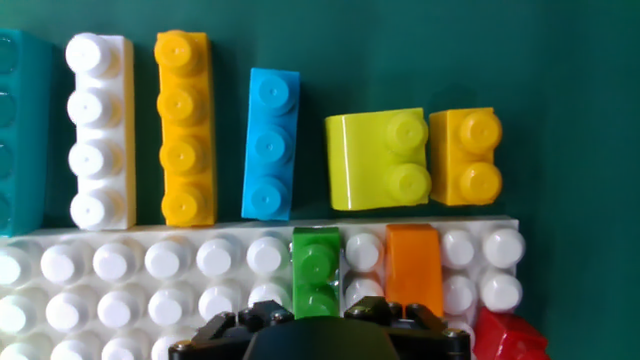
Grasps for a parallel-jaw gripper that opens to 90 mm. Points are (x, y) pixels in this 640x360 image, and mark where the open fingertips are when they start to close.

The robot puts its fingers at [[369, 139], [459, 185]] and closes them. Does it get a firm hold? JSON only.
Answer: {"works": false, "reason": "blocked"}

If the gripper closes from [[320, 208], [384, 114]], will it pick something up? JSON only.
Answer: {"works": false, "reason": "finger_hits_object"}

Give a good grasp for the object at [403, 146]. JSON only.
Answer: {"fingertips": [[312, 157], [439, 155]]}

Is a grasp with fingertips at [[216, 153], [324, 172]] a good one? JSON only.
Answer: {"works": true}

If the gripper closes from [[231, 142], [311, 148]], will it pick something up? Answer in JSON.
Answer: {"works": true}

